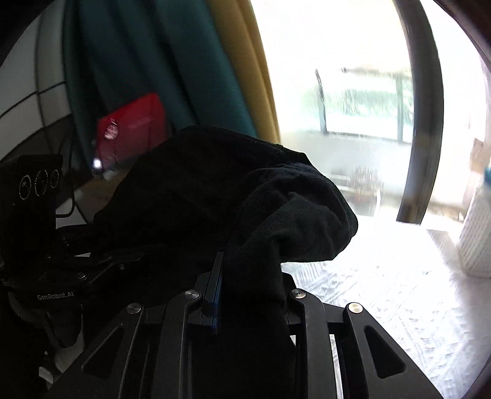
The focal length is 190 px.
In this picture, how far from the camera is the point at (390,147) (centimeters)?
about 27.2 centimeters

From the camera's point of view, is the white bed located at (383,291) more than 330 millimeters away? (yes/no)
no

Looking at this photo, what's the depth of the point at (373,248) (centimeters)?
about 23.8 centimeters

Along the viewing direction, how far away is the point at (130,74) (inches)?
about 13.4 inches

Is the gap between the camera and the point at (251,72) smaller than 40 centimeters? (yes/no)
yes

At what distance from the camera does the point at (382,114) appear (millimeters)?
about 244 millimeters

